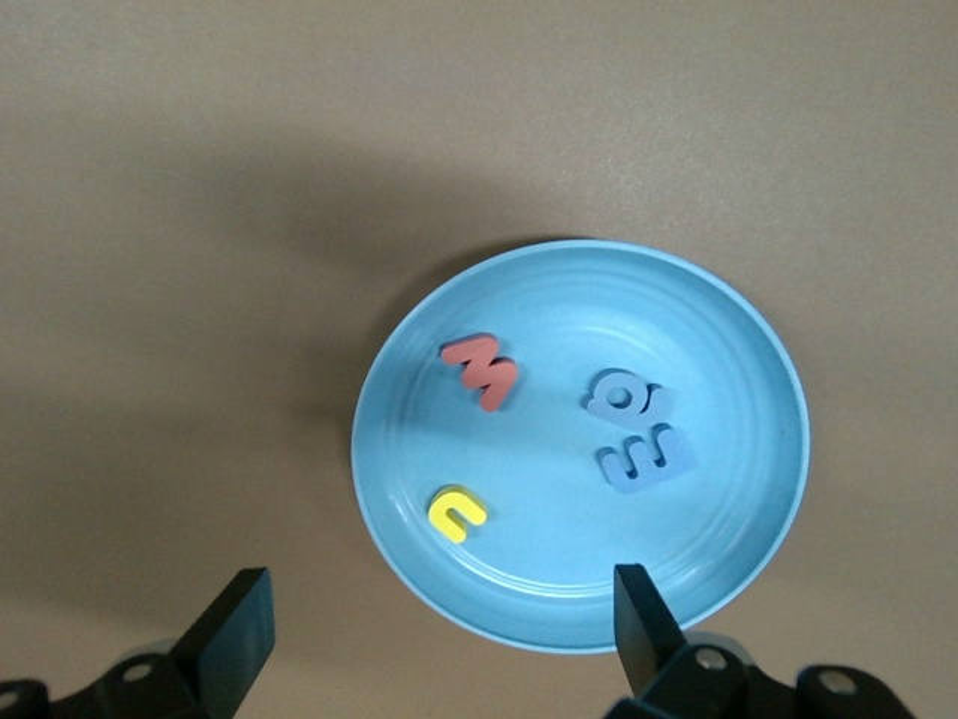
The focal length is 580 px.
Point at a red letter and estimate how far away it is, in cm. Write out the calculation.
Pixel: (484, 372)
Edge pixels: (461, 340), (506, 395)
Apparent size = sqrt((506 - 461)^2 + (395 - 340)^2) = 71 px
Physical size: about 3.2 cm
Depth = focal length * physical size / apparent size = 580 * 3.2 / 71 = 26.1 cm
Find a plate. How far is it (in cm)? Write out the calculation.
Pixel: (749, 525)
Edge pixels: (352, 447), (809, 447)
Apparent size = 809 - 352 = 457 px
Physical size: about 19.4 cm
Depth = focal length * physical size / apparent size = 580 * 19.4 / 457 = 24.6 cm
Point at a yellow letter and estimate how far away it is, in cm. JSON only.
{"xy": [458, 513], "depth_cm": 28.0}
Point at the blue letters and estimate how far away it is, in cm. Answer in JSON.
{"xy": [636, 426], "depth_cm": 26.3}
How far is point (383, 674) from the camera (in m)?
0.32
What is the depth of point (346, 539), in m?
0.29
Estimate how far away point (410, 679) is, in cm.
31.9
